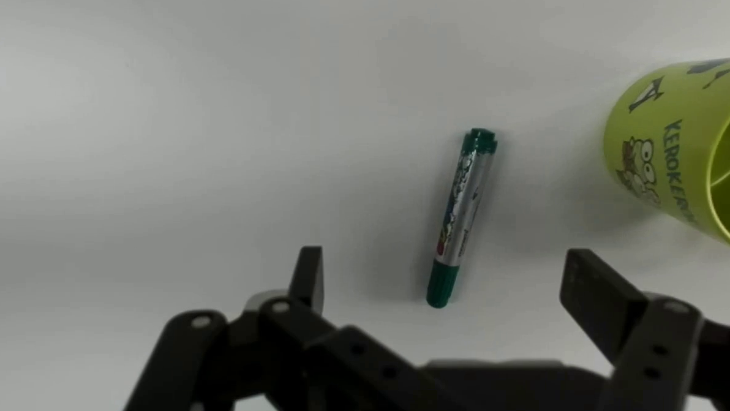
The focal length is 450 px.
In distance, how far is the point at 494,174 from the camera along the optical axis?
287mm

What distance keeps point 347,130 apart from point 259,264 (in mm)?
113

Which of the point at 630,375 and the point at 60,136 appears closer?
the point at 630,375

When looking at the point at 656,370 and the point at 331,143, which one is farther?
the point at 331,143

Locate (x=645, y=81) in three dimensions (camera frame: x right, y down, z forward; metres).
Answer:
(0.158, -0.070, 0.257)

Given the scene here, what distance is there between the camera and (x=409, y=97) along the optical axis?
27.6cm

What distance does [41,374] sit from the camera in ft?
1.164

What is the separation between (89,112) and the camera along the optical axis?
0.291m

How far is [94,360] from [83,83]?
210mm

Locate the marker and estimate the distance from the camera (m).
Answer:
(465,203), 0.275 m

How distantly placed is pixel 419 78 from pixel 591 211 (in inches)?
5.48

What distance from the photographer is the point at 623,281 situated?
13.2 centimetres

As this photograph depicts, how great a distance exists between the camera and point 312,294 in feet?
0.415

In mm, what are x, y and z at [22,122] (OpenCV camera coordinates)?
(-226, -55, 296)

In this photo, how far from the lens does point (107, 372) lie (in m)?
0.350

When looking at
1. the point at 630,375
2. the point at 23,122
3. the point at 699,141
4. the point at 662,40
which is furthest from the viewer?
the point at 23,122

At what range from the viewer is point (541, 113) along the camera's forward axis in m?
0.274

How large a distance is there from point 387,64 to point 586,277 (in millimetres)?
176
